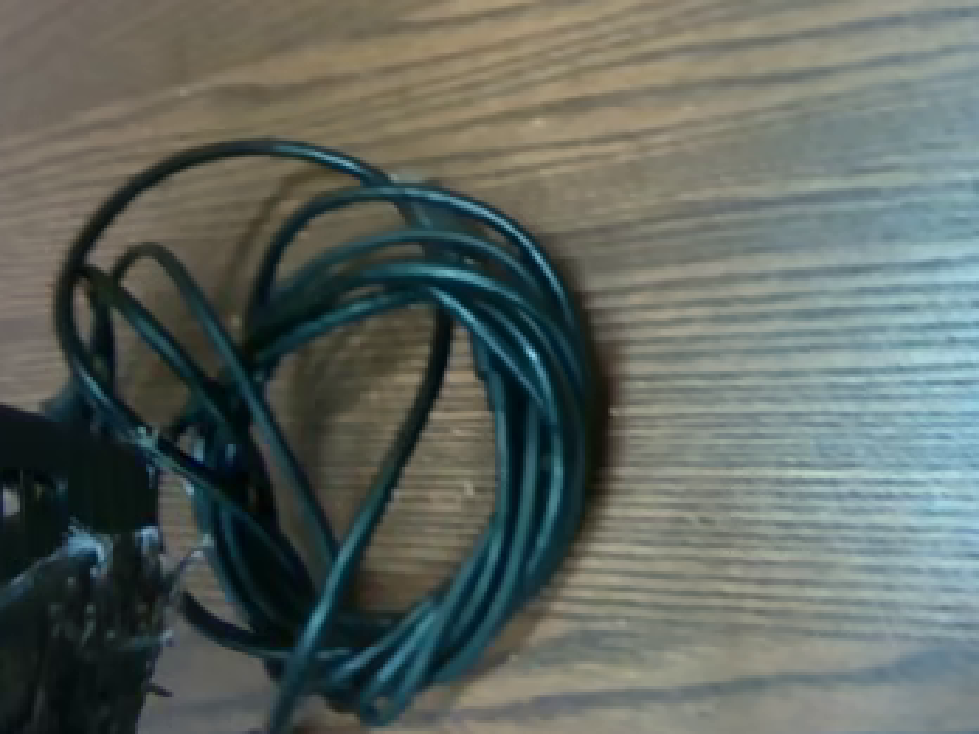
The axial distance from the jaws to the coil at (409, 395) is 5.0 inches.
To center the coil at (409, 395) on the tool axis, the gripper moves 2.2 inches left and 2.4 inches down.
